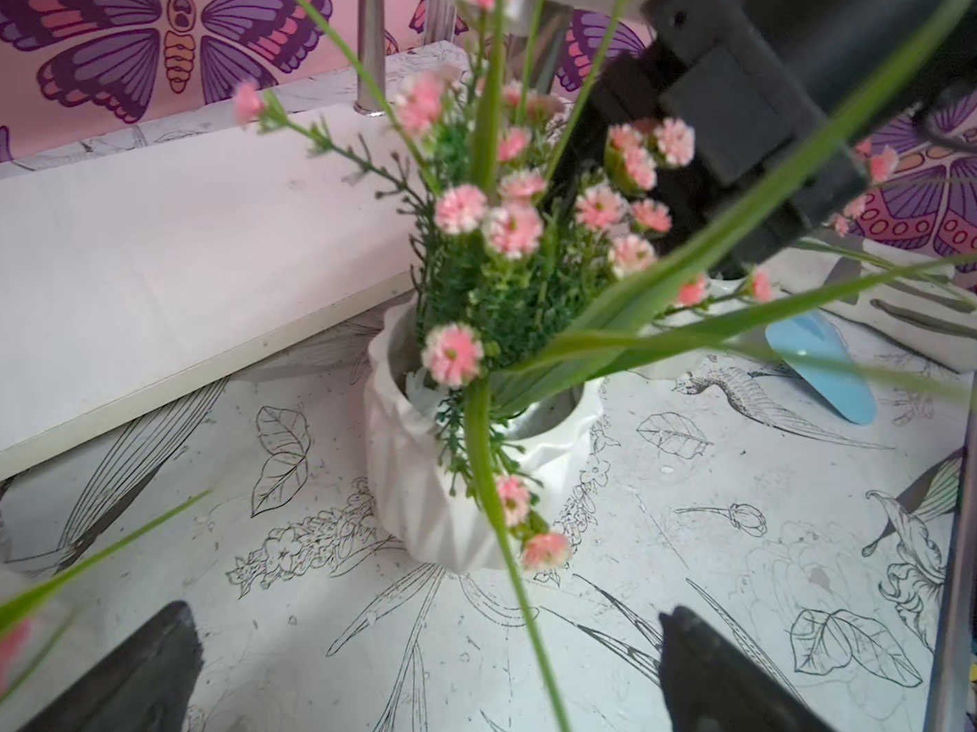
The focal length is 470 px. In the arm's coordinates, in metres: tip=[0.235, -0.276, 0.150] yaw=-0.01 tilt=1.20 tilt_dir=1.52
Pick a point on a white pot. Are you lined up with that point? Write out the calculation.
White pot: pixel (435, 521)
Where the gripper would land, going straight down: (396, 725)
Offset right in the image ≈ 0.009 m
Offset up in the image ≈ 0.056 m
Image right, in the arm's axes = (cos(yaw), sin(yaw)) = (cos(-0.01), sin(-0.01)) = (1.000, -0.010)
Image up, in the arm's axes = (-sin(yaw), cos(yaw)) = (0.010, 1.000)
Move = offset right × image right + offset up × image up = 0.009 × (1.000, -0.010) + 0.056 × (0.010, 1.000) = (0.010, 0.056) m
Goal = tip + move = (0.235, -0.276) + (0.010, 0.056) = (0.245, -0.220) m
Length of the move = √(0.010² + 0.056²) = 0.057 m
Lined up (within 0.02 m)? 0.057 ≥ 0.02, so no
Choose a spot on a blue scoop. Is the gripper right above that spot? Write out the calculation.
Blue scoop: pixel (805, 336)
Where the gripper would land, going straight down: (396, 725)
Offset right in the image ≈ 0.292 m
Offset up in the image ≈ 0.222 m
Image right, in the arm's axes = (cos(yaw), sin(yaw)) = (cos(-0.01), sin(-0.01)) = (1.000, -0.010)
Image up, in the arm's axes = (-sin(yaw), cos(yaw)) = (0.010, 1.000)
Move = offset right × image right + offset up × image up = 0.292 × (1.000, -0.010) + 0.222 × (0.010, 1.000) = (0.294, 0.219) m
Goal = tip + move = (0.235, -0.276) + (0.294, 0.219) = (0.529, -0.057) m
Length of the move = √(0.294² + 0.219²) = 0.367 m
Lined up (within 0.02 m)? 0.367 ≥ 0.02, so no
